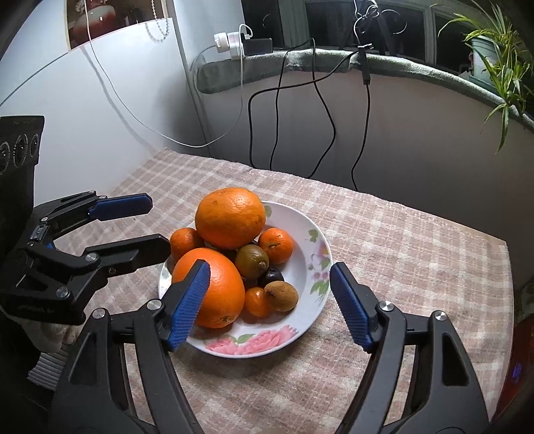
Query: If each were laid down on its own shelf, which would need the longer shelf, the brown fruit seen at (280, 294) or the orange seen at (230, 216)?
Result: The orange.
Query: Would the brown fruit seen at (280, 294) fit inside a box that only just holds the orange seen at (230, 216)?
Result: Yes.
